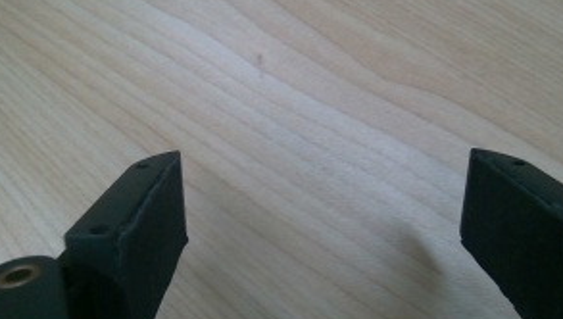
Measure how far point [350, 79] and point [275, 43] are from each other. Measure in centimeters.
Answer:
It comes to 2.9 cm.
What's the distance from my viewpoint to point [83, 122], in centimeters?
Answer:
Its depth is about 12.9 cm.
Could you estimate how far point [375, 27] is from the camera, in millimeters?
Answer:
146 mm, roughly.
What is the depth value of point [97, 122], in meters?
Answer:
Estimated at 0.129 m.
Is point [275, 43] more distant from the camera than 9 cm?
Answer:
Yes
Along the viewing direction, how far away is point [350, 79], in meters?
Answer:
I'd say 0.137 m.
